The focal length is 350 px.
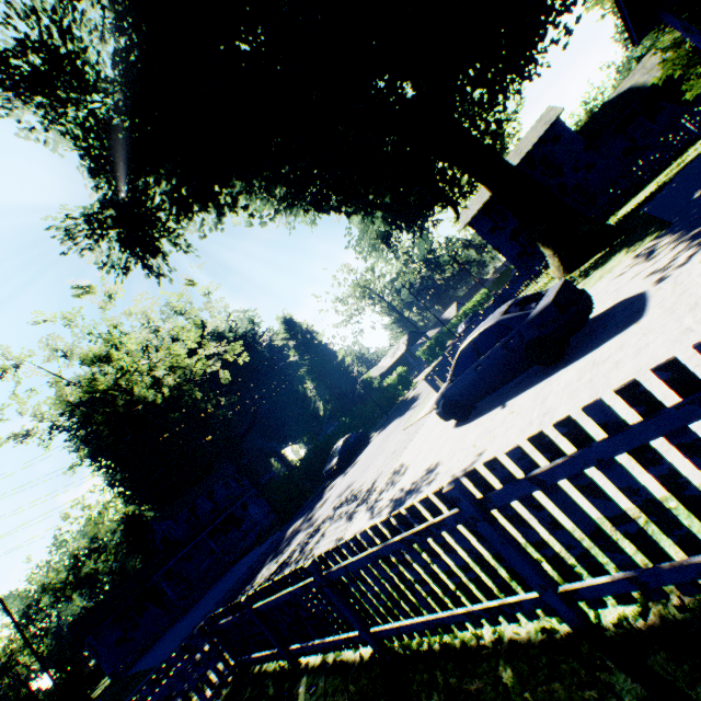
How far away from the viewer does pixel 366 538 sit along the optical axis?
352cm

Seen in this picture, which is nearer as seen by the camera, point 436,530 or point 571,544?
point 571,544

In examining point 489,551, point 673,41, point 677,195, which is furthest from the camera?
point 673,41

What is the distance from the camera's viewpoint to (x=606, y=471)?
81.3 inches

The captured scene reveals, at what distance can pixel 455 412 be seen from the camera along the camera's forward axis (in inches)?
388

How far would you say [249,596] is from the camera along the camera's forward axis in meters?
5.75

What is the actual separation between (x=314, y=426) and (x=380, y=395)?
122ft

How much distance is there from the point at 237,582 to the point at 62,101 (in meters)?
24.4

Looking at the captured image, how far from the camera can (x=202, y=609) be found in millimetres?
23688

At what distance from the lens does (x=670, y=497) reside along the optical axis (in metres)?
2.77

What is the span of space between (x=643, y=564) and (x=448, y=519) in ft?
4.44

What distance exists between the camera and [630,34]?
10367mm

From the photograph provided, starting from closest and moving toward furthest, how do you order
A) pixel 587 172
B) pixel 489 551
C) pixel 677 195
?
pixel 489 551 < pixel 677 195 < pixel 587 172

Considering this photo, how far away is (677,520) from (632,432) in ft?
1.98

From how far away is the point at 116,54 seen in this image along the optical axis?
11109mm

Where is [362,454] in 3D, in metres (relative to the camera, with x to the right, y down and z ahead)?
(0.81, 7.30, 24.73)

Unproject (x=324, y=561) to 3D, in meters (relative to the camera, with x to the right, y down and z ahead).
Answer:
(-0.30, 2.46, 4.09)

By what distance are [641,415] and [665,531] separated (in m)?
0.75

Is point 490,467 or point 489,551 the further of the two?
point 489,551

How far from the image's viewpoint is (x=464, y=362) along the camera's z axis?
9.11m

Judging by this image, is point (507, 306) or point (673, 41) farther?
point (673, 41)

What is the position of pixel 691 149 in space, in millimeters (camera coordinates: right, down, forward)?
(18708, -11021, 19219)

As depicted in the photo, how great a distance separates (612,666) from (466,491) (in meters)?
1.24
